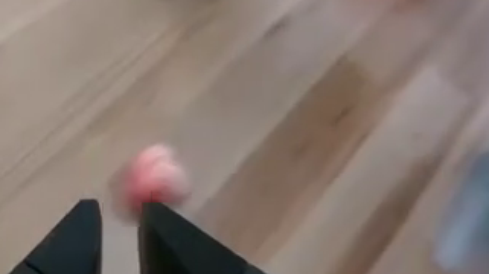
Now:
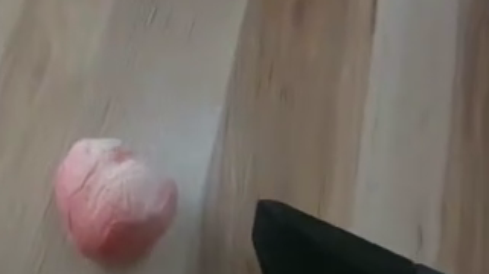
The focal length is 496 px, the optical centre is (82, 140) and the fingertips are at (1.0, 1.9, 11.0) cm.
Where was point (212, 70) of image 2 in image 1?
[236, 151]
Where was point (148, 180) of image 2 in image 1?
[182, 179]
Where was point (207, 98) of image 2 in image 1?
[227, 163]
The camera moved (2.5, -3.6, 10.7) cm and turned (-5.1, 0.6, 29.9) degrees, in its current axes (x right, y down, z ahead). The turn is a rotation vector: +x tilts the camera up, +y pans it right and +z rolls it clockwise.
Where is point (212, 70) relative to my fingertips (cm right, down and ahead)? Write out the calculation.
Same point in image 1: (236, 151)
Lens distortion: small
Without the rotation = (236, 151) rotated by (5.1, -0.6, -29.9) degrees = (206, 31)
Shift in y = 31 - 70 = -39 px
Pixels from centre = 31 - 140 = -109 px
Depth = (focal length * move down - pixels from centre * move ahead) / shift = (496 * (-3.6) - (-109) * 10.7) / (-39) = (-1785.6 - (-1166.3)) / (-39) = -619.3 / (-39) = 15.9 cm
Right of the camera = (x - centre x) * depth / focal length = (212 - 82) * 15.9 / 496 = 4.2 cm
Down from the camera = (y - centre y) * depth / focal length = (70 - 140) * 15.9 / 496 = -2.2 cm
From the fingertips = (right, down, depth) - fingertips = (4.2, -2.2, 15.9) - (1.0, 1.9, 11.0) = (3.2, -4.1, 4.9) cm
Between the fingers? no
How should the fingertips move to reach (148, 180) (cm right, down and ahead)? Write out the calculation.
Same point in image 1: (182, 179)
Lens distortion: small
Without the rotation = (182, 179) rotated by (5.1, -0.6, -29.9) degrees = (172, 83)
Shift in y = 83 - 180 = -97 px
Pixels from centre = 83 - 140 = -57 px
Depth = (focal length * move down - pixels from centre * move ahead) / shift = (496 * (-3.6) - (-57) * 10.7) / (-97) = (-1785.6 - (-609.9)) / (-97) = -1175.7 / (-97) = 12.1 cm
Right of the camera = (x - centre x) * depth / focal length = (148 - 82) * 12.1 / 496 = 1.6 cm
Down from the camera = (y - centre y) * depth / focal length = (180 - 140) * 12.1 / 496 = 1.0 cm
From the fingertips = (right, down, depth) - fingertips = (1.6, 1.0, 12.1) - (1.0, 1.9, 11.0) = (0.6, -0.9, 1.1) cm
Between the fingers? maybe
